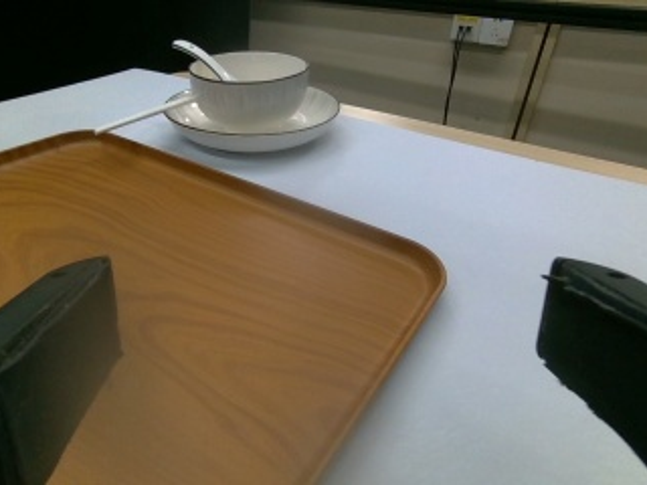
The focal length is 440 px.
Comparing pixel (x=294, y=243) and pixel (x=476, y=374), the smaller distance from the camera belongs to pixel (x=476, y=374).
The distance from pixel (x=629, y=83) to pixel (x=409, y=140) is 47.6 inches.
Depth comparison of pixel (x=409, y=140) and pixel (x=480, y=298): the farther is pixel (x=409, y=140).
